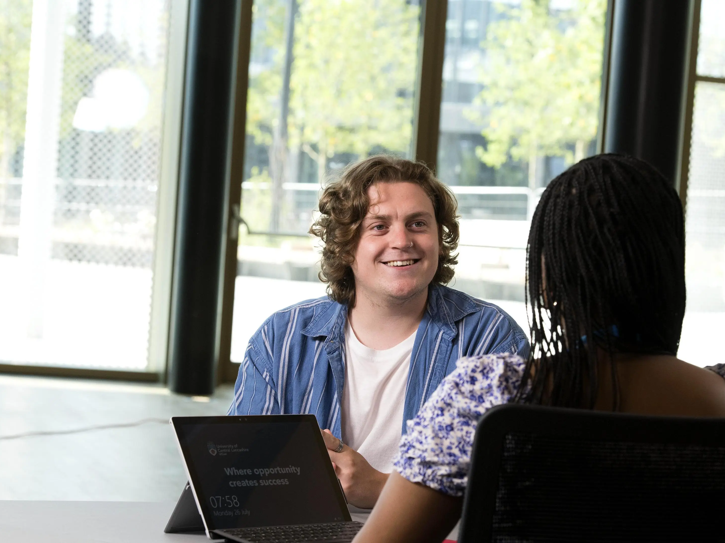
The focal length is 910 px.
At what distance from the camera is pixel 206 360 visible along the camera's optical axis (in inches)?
217

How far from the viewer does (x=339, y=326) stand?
79.7 inches

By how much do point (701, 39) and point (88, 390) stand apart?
4.58 metres

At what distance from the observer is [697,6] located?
237 inches

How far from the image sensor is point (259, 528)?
4.31 ft

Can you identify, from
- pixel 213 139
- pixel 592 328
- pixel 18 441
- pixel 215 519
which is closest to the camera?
pixel 592 328

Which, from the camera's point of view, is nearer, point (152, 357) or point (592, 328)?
point (592, 328)

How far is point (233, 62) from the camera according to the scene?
545 centimetres

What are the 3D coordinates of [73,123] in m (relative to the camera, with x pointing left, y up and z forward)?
(1.77, 0.90, 5.64)

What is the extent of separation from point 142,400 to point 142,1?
2430 mm

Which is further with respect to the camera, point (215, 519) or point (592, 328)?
point (215, 519)

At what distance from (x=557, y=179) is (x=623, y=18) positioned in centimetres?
498

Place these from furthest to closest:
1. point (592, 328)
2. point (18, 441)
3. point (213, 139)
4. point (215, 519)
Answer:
1. point (213, 139)
2. point (18, 441)
3. point (215, 519)
4. point (592, 328)

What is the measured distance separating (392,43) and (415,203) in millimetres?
4018

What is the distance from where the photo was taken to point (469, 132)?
19.8 feet

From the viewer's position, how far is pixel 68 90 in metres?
5.61

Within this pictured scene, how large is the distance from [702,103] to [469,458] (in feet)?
19.3

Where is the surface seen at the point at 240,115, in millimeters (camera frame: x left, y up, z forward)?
(758, 973, 5708)

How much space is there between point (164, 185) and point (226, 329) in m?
0.99

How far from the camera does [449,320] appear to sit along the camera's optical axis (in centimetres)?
201

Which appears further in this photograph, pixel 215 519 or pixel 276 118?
pixel 276 118

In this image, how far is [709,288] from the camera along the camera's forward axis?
634 cm

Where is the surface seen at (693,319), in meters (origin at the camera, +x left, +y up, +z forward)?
(-2.33, -0.34, 6.33)
